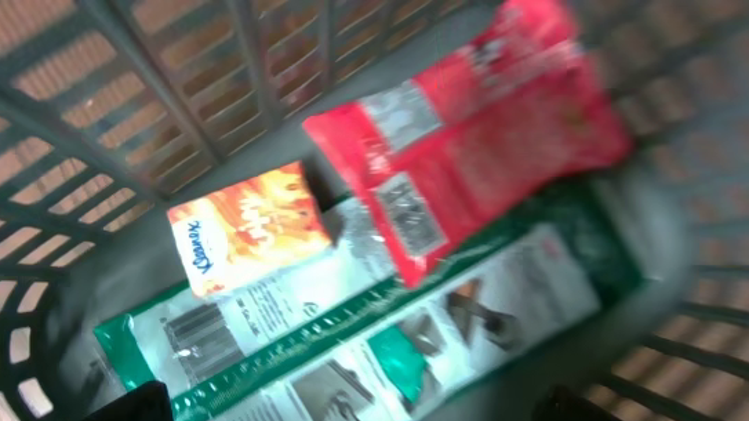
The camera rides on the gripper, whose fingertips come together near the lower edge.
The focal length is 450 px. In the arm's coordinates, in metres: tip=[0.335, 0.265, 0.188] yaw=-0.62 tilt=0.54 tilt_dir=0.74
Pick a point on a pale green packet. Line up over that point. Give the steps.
Pale green packet: at (320, 395)
Where the gripper would land: (311, 329)
Gap right in the picture ≈ 0.006 m
Gap up in the picture ≈ -0.036 m
Picture right, in the arm's axes = (cos(yaw), sin(yaw)) = (cos(-0.62), sin(-0.62)) = (0.814, -0.581)
Picture up, in the arm's axes = (-sin(yaw), cos(yaw)) = (0.581, 0.814)
Move = gap right × picture right + gap up × picture up = 0.006 × (0.814, -0.581) + (-0.036) × (0.581, 0.814) = (-0.016, -0.033) m
Goal = tip + move = (0.335, 0.265) + (-0.016, -0.033) = (0.319, 0.232) m
Distance to move = √((-0.016)² + (-0.033)²) = 0.037 m
Lined up to begin with (within 0.02 m)? 0.037 ≥ 0.02, so no
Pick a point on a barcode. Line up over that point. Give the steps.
Barcode: at (418, 229)
Where the gripper would land: (311, 329)
Gap right in the picture ≈ 0.055 m
Gap up in the picture ≈ 0.055 m
Picture right, in the arm's axes = (cos(yaw), sin(yaw)) = (cos(-0.62), sin(-0.62)) = (0.814, -0.581)
Picture up, in the arm's axes = (-sin(yaw), cos(yaw)) = (0.581, 0.814)
Move = gap right × picture right + gap up × picture up = 0.055 × (0.814, -0.581) + 0.055 × (0.581, 0.814) = (0.077, 0.013) m
Goal = tip + move = (0.335, 0.265) + (0.077, 0.013) = (0.412, 0.278) m
Distance to move = √(0.077² + 0.013²) = 0.078 m
Lined up to begin with (within 0.02 m)? 0.078 ≥ 0.02, so no
